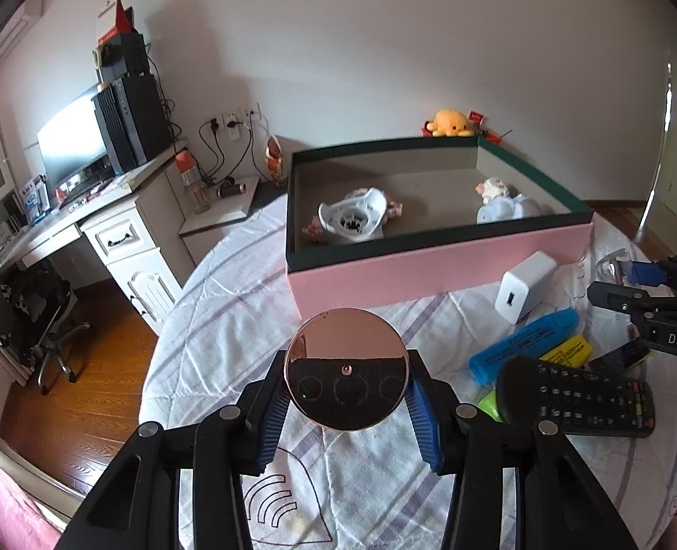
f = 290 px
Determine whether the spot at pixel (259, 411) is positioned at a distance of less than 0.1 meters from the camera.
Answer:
Yes
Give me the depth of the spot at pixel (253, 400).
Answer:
About 0.083 meters
